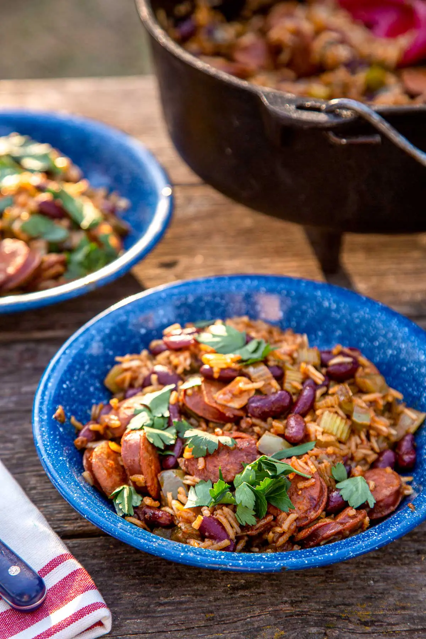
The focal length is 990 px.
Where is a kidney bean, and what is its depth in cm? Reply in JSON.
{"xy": [269, 405], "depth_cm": 43.4}
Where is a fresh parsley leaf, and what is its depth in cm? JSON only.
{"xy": [206, 441], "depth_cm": 42.0}
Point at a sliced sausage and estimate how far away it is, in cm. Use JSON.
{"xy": [223, 460], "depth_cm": 41.7}
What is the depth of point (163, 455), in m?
0.430
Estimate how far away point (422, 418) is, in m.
0.451
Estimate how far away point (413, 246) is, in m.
0.619
